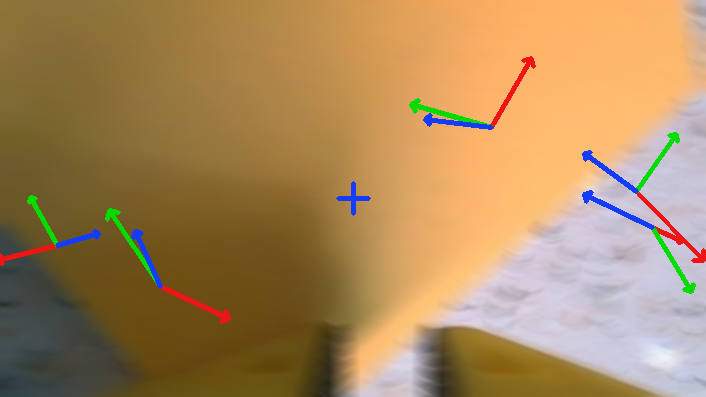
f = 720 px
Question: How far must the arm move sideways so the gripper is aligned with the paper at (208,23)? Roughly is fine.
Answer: Left 19 mm

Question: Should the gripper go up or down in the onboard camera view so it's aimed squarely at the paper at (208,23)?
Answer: Up

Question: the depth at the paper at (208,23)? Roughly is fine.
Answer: 76 mm

